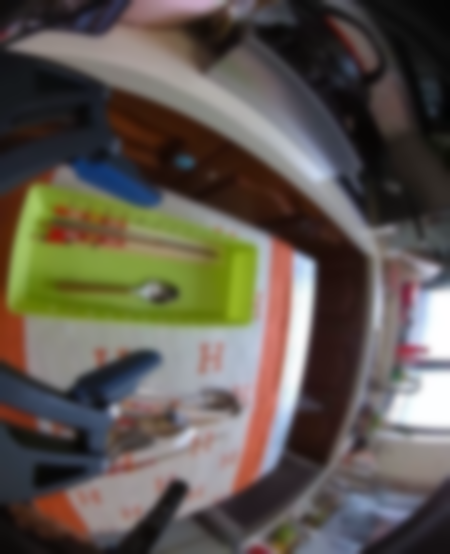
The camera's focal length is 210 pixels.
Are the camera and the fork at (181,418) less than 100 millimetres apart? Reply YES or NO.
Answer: NO
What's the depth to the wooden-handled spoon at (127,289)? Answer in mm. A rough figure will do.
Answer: 228 millimetres
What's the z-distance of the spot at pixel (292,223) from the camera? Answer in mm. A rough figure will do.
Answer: 610 millimetres
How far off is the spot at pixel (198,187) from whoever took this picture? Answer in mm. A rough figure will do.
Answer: 465 millimetres
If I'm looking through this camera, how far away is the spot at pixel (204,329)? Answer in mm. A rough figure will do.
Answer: 301 millimetres
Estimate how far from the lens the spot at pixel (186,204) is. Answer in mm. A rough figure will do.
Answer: 287 millimetres
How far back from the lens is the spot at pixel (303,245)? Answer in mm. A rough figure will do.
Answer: 801 millimetres
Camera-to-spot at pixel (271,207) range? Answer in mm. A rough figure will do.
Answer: 537 millimetres
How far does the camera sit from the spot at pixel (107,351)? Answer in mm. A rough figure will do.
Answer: 214 millimetres
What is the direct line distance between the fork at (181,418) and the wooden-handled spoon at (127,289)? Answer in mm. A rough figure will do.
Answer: 197 millimetres
